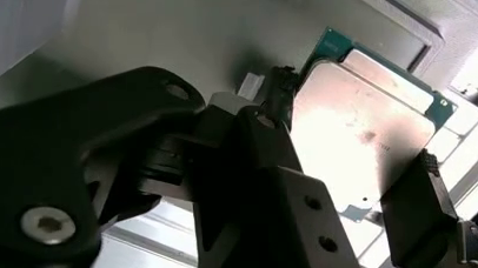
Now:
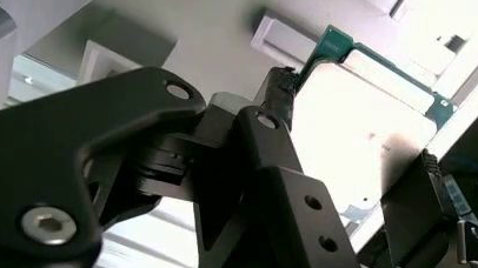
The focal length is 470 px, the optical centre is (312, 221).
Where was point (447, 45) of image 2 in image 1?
[475, 101]
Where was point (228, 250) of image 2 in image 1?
on the gripper
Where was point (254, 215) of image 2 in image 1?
on the gripper
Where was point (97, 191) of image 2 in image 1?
on the gripper
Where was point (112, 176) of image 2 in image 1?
on the gripper
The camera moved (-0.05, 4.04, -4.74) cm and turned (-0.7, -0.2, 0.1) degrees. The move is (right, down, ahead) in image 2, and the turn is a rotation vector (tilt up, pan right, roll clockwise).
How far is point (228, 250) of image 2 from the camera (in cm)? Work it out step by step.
Same point in image 1: it moves with the camera, so can't triangulate
Depth ≈ 9.8 cm
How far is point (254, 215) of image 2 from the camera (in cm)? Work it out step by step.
Same point in image 1: it moves with the camera, so can't triangulate
Depth ≈ 9.2 cm
